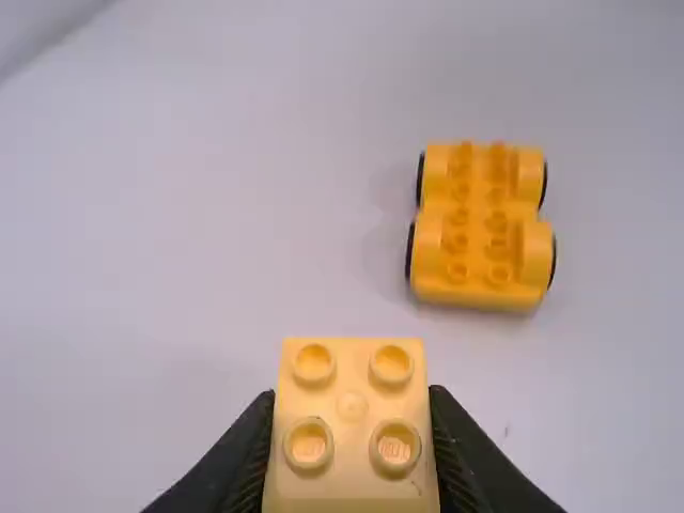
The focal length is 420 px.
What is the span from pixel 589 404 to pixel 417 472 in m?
0.105

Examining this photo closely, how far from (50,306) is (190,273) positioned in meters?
0.067

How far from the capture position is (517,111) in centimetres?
25.9

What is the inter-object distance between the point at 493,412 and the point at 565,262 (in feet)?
0.266

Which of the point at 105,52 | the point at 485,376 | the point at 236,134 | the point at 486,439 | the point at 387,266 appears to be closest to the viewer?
the point at 486,439

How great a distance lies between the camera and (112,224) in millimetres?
227

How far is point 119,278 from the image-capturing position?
20.4cm

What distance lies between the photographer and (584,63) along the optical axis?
286 mm

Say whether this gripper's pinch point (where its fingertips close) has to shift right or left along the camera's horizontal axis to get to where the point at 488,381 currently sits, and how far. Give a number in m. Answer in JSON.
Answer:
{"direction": "right", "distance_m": 0.053}

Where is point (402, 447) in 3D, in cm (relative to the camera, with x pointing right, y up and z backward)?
(1.0, -3.7, -8.3)

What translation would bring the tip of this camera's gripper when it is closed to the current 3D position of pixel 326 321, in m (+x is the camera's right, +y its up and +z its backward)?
(-0.011, 0.008, -0.087)

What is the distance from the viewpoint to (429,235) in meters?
0.167

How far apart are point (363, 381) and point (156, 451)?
0.358 ft

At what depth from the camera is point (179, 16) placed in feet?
1.250

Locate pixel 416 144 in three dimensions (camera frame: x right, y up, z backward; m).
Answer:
(0.039, 0.069, -0.247)

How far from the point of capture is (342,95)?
11.14 inches

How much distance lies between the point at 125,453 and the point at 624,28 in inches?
16.17

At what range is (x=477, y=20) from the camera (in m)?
0.333

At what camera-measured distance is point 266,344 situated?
17.7 centimetres

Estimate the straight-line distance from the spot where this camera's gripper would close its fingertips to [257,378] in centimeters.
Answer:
8.4

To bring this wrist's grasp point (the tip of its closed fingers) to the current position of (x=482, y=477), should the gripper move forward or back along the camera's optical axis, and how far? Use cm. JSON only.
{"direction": "back", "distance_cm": 3.7}

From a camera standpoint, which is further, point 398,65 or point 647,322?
point 398,65

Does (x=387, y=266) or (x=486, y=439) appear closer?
(x=486, y=439)

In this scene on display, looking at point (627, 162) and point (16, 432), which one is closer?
point (16, 432)

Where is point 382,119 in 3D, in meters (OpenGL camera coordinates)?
(0.020, 0.090, -0.264)

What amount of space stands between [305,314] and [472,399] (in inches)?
3.03

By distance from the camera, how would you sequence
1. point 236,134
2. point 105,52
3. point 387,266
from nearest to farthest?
point 387,266 → point 236,134 → point 105,52
